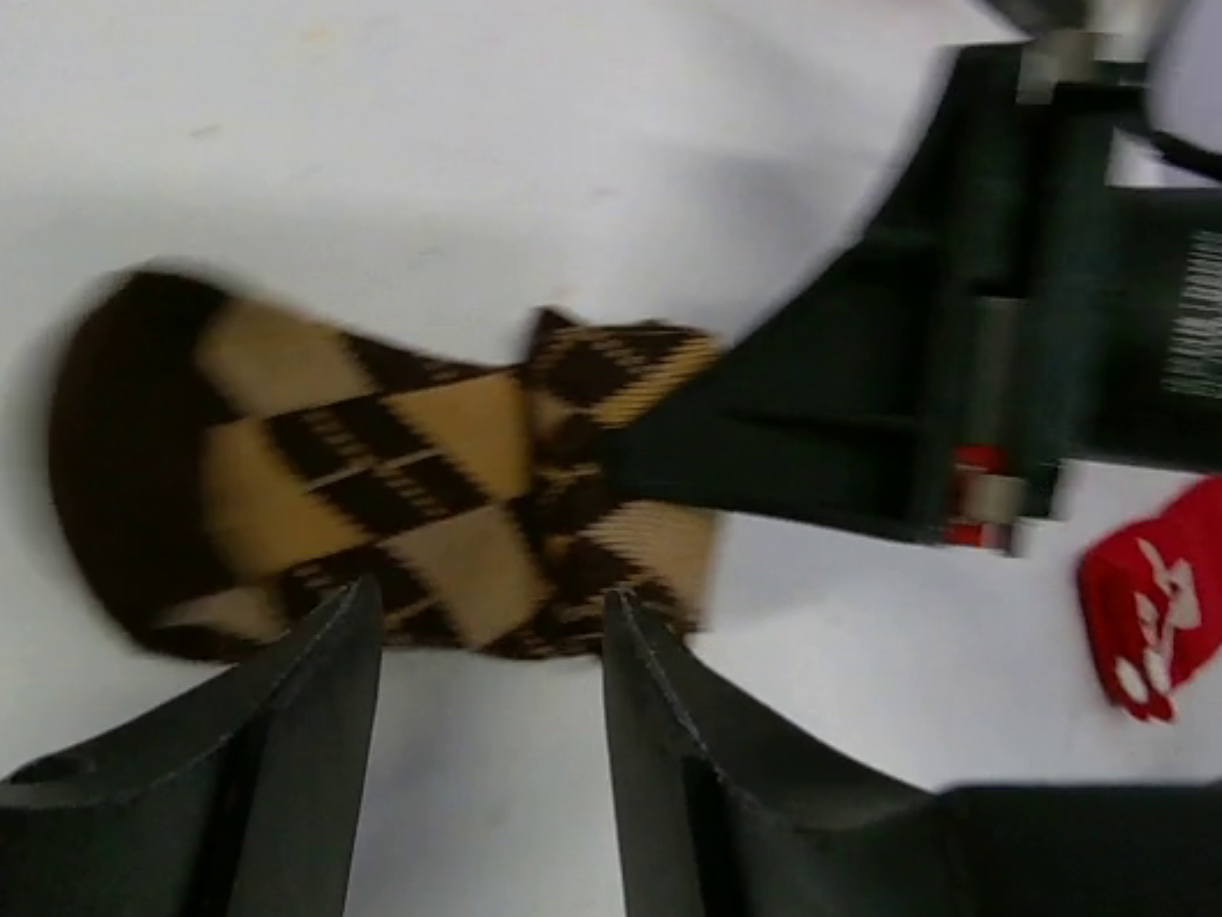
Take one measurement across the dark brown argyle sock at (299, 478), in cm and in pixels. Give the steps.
Actual size: about 14.8 cm
Endpoints: (49, 449), (711, 526)
Size in pixels = sqrt((711 - 49)^2 + (526 - 449)^2) = 666 px
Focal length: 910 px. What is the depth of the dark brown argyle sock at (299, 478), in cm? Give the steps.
Depth = focal length * actual size / size in pixels = 910 * 14.8 / 666 = 20.2 cm
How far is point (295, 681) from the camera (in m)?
0.10
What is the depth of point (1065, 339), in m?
0.16
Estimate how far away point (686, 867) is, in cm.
7.4
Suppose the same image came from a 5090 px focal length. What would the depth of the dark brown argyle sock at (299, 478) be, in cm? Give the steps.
Depth = focal length * actual size / size in pixels = 5090 * 14.8 / 666 = 113.1 cm
